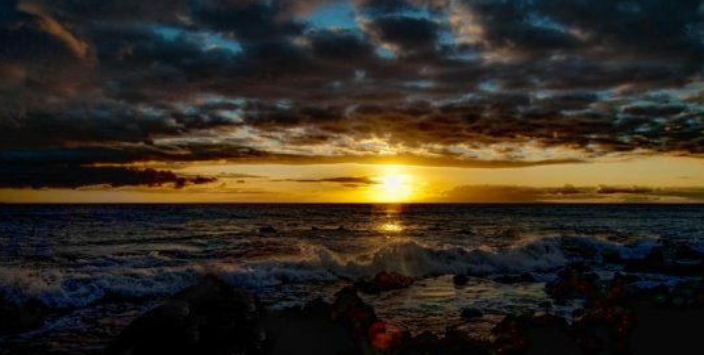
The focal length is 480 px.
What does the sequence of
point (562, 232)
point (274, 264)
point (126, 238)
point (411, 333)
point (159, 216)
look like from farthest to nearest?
point (159, 216) > point (562, 232) > point (126, 238) > point (274, 264) > point (411, 333)

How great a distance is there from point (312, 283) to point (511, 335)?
37.2 ft

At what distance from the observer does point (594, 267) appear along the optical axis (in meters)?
22.8

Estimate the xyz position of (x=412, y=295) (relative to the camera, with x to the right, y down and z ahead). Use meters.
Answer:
(2.04, 3.92, 15.75)

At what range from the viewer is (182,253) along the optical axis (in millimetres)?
29220

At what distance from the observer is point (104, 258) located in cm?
2695

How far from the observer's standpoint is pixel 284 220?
64454 mm

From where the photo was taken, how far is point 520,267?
22.9 m

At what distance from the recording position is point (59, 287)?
16.3 meters

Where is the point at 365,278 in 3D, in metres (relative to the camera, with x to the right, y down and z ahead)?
(0.59, 4.22, 19.99)

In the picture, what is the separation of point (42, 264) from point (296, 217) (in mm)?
48025

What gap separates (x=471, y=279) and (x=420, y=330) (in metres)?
8.69

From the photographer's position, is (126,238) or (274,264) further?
(126,238)

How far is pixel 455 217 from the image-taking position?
73417 millimetres

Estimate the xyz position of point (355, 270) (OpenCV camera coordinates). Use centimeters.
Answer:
(22, 416, 2143)

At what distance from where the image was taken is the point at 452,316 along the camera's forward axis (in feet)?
40.8

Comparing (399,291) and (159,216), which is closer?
(399,291)

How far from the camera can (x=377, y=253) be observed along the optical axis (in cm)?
2333

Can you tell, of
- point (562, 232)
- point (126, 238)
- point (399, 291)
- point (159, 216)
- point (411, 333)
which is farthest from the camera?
point (159, 216)

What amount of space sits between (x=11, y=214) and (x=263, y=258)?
195ft

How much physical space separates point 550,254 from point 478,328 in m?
16.9

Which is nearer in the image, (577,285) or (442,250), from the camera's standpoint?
(577,285)

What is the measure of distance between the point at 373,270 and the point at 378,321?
11221 millimetres
